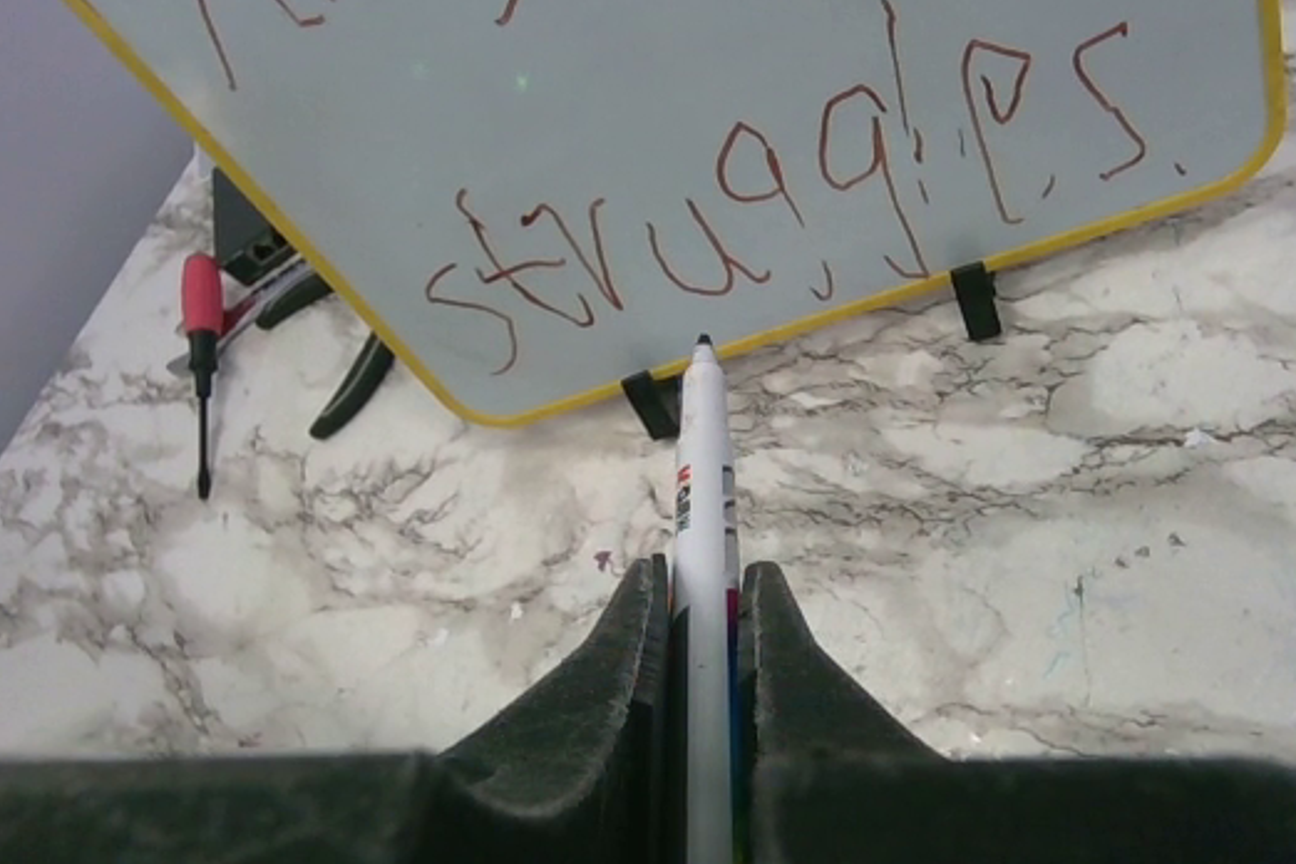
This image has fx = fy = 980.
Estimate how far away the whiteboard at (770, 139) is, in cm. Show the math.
Actual size ≈ 37.5 cm
Opposite edges: (197, 139), (1277, 139)
Size in the image = 1277 - 197 = 1080 px
Depth = focal length · actual size / size in the image = 980 · 37.5 / 1080 = 34.0 cm
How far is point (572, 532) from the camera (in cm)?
42.5
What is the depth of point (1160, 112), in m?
0.325
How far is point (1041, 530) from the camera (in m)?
0.340
